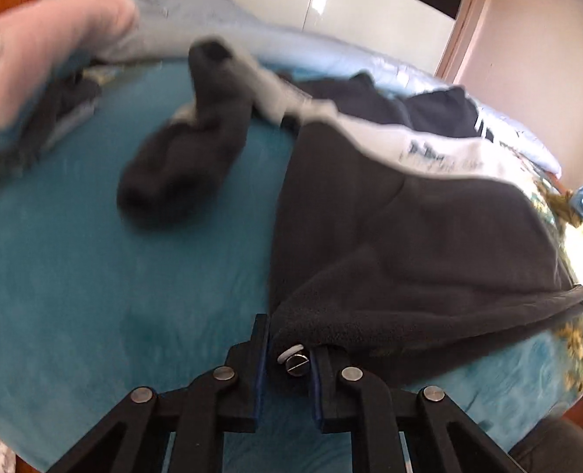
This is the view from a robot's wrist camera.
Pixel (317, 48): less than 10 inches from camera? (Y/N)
N
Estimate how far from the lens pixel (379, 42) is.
Around 56.6 inches
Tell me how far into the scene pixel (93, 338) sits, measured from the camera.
Around 3.7 inches
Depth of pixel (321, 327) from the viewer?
Around 4.1 inches
